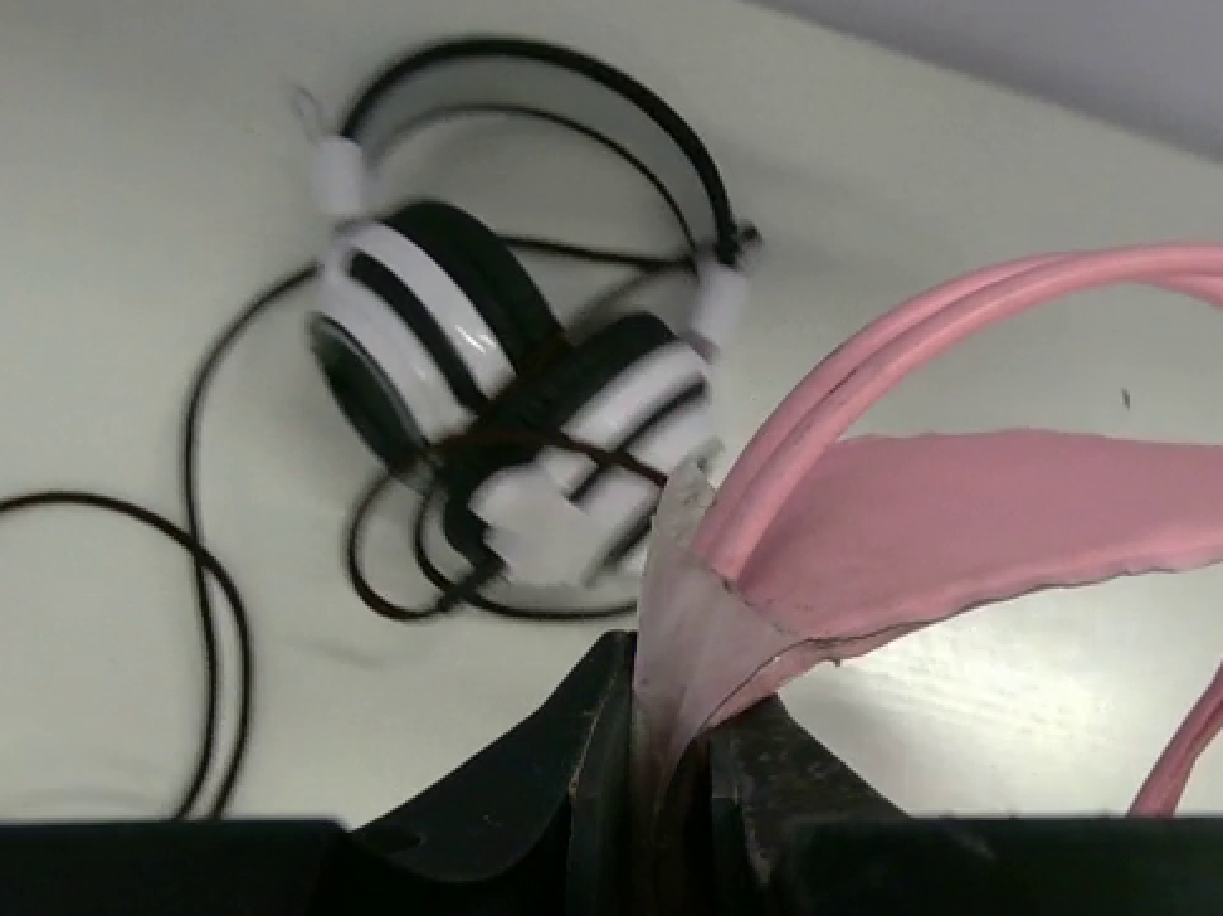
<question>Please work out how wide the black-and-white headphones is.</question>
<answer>Somewhere near 0.136m.</answer>
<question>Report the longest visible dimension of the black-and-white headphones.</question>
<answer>About 0.216m, I think.</answer>
